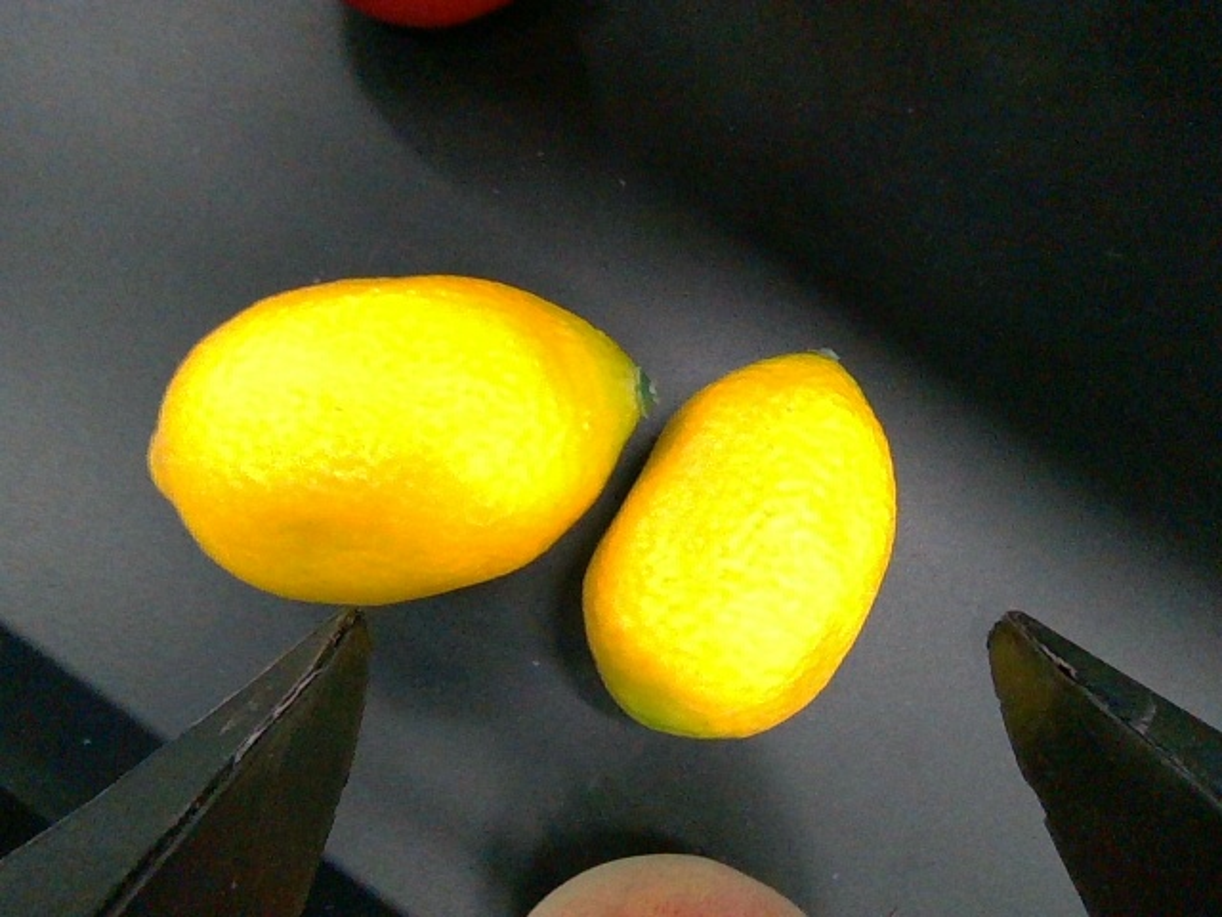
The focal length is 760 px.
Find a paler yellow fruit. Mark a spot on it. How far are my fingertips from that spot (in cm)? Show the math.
Where the fingertips would meet: at (671, 639), depth ≈ 10.0 cm
Paler yellow fruit: at (739, 562), depth ≈ 12.6 cm
Forward = object depth − fingertip depth = 12.6 − 10.0 = 2.6 cm
Right of the fingertips ≈ 1.3 cm
Down from the fingertips ≈ -0.7 cm
Straight-line distance = √(forward² + right² + down²) = √(2.6² + 1.3² + (-0.7)²) = 3.0 cm
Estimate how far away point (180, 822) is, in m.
0.064
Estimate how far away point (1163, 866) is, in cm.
7.3
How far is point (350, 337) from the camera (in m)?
0.120
